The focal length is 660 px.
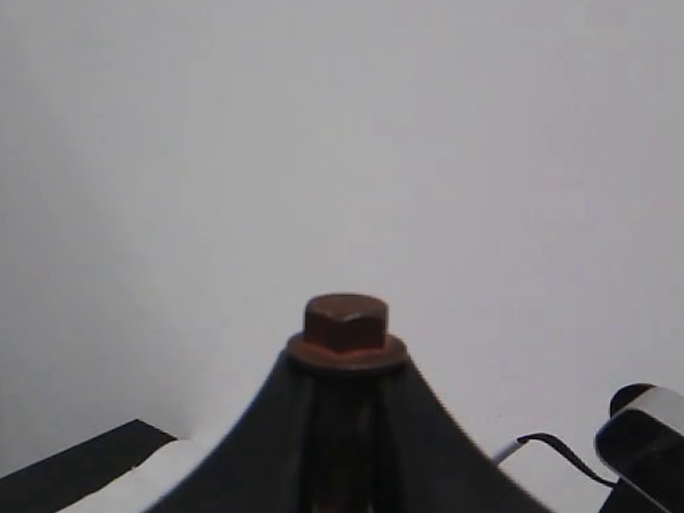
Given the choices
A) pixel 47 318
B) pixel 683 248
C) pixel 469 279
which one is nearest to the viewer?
pixel 683 248

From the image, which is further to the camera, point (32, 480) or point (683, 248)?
point (32, 480)

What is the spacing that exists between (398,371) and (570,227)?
50.7cm

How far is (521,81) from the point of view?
566 mm

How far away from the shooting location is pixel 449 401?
0.66m

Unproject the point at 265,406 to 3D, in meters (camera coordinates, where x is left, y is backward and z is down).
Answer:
(0.011, -0.094, 0.021)

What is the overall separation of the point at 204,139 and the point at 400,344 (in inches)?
25.53

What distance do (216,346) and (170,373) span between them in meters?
0.08

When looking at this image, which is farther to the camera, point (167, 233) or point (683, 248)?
point (167, 233)

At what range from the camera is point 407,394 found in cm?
9.9

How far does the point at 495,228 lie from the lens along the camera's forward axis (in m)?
0.60

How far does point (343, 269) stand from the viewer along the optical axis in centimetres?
68.3

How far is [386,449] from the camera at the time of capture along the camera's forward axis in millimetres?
95

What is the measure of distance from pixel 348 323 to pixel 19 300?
91.3cm

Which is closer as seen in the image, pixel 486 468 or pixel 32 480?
pixel 486 468

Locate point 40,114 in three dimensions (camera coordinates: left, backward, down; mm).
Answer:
(381, -826, -180)

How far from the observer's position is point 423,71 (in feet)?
1.97

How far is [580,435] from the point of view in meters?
0.62

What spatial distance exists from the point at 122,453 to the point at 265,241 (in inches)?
11.72

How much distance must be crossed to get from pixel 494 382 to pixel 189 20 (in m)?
0.49

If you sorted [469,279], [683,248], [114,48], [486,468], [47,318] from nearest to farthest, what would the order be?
[486,468] → [683,248] → [469,279] → [114,48] → [47,318]

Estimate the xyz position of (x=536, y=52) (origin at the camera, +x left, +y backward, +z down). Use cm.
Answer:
(-16.4, -55.7, -17.3)

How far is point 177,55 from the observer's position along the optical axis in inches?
28.23
